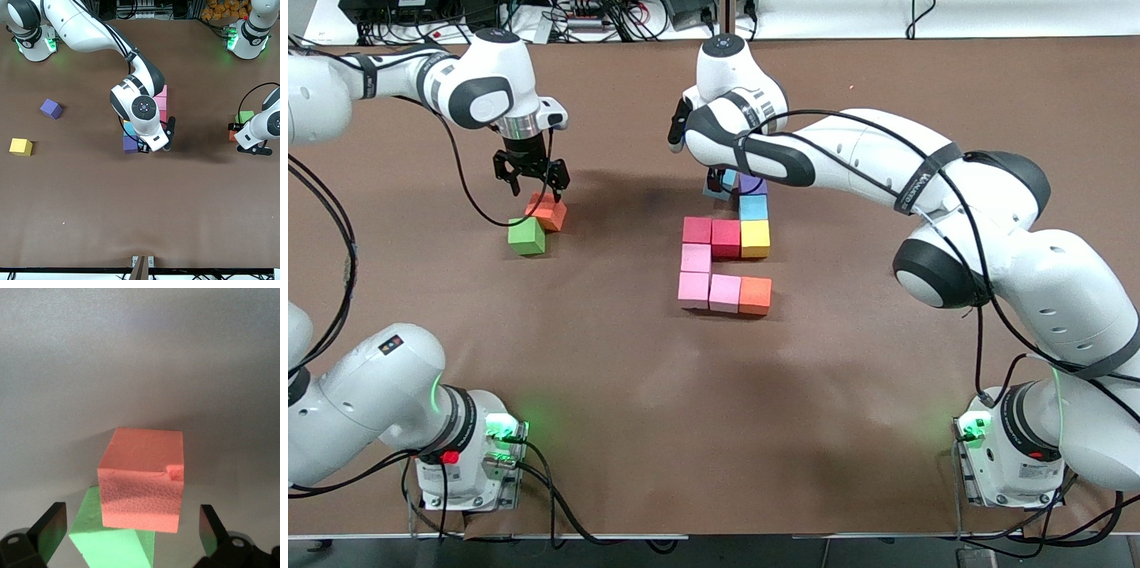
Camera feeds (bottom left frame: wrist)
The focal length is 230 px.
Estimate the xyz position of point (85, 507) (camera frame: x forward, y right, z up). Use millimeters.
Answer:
(219, -53, -77)

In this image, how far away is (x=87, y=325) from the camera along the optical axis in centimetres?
17.2

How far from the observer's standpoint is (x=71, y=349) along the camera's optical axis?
18.1 cm

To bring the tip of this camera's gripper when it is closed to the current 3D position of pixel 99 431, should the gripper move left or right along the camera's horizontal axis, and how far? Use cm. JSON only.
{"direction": "left", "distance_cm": 3.4}

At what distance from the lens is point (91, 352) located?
18.0cm

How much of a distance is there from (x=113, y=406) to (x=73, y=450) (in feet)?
0.213

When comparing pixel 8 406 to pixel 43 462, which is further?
pixel 43 462

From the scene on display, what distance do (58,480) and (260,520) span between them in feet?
0.745

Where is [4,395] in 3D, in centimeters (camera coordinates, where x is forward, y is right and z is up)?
(20.5, -12.1, 2.9)

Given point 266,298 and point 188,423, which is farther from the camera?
point 188,423

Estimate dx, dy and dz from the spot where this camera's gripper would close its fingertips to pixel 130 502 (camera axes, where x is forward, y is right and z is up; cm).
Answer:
(0.1, -0.2, 1.0)

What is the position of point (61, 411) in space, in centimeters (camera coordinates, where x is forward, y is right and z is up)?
(20.7, -7.1, 1.5)

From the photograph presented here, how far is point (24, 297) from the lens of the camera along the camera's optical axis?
167 mm

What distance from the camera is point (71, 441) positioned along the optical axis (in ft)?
0.723

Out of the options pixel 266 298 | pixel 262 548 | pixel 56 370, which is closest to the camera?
pixel 266 298

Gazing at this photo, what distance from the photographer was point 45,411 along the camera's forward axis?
208 millimetres

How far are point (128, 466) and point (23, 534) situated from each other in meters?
0.071

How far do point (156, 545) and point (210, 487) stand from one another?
0.371ft

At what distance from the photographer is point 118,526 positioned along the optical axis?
17.9cm

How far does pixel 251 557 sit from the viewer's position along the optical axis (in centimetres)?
9.5

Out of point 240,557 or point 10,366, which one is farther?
point 10,366

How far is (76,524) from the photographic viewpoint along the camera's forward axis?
0.667ft

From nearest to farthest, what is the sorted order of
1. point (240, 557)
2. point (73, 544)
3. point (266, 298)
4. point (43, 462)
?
1. point (240, 557)
2. point (266, 298)
3. point (43, 462)
4. point (73, 544)

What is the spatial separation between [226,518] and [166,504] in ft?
0.410

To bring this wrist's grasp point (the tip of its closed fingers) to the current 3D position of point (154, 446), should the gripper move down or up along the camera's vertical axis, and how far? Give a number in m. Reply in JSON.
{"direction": "up", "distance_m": 0.049}

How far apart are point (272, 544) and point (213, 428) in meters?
0.178

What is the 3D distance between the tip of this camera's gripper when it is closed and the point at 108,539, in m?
0.047
